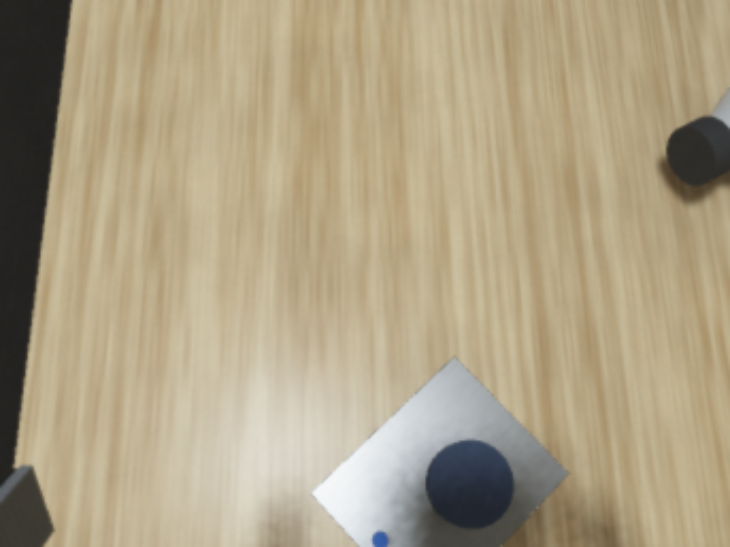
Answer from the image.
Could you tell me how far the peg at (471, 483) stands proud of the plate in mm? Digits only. 11
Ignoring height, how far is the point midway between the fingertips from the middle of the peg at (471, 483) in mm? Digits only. 42
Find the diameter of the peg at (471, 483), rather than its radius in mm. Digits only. 37
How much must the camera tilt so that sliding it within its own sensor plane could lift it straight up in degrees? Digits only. 70
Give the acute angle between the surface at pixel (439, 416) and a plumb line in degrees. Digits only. 90
